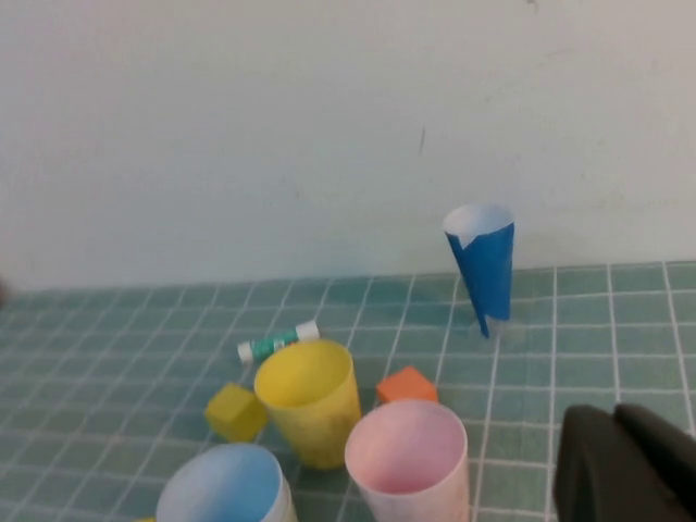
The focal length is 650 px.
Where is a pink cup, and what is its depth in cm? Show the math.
Position in the image: (407, 456)
Edges: (346, 460), (467, 460)
Span in the image = 467 - 346 = 121 px
Physical span ≈ 7.9 cm
Distance = focal length × physical span / span in the image = 650 × 7.9 / 121 = 42.4 cm
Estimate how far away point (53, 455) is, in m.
0.624
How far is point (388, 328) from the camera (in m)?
0.659
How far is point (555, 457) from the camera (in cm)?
49.4
